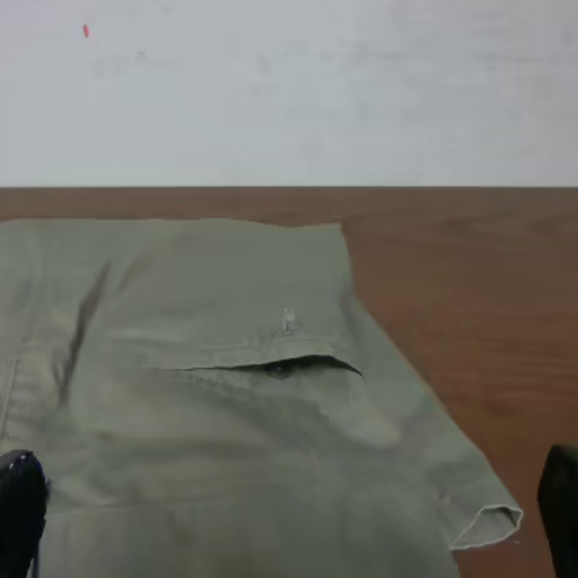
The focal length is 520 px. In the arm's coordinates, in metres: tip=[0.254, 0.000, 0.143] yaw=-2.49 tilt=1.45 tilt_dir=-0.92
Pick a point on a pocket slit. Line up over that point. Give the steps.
Pocket slit: pixel (278, 368)
Where the gripper would land: below the picture
Gap right in the picture ≈ 0.000 m
Gap up in the picture ≈ 0.135 m
Picture right, in the arm's axes = (cos(yaw), sin(yaw)) = (cos(-2.49), sin(-2.49)) = (-0.795, -0.606)
Picture up, in the arm's axes = (-sin(yaw), cos(yaw)) = (0.606, -0.795)
Move = gap right × picture right + gap up × picture up = 0.000 × (-0.795, -0.606) + 0.135 × (0.606, -0.795) = (0.082, -0.107) m
New position = tip + move = (0.254, 0.000) + (0.082, -0.107) = (0.336, -0.107) m
Length of the move = √(0.082² + (-0.107)²) = 0.135 m
Already lined up (within 0.02 m)? 0.135 ≥ 0.02, so no
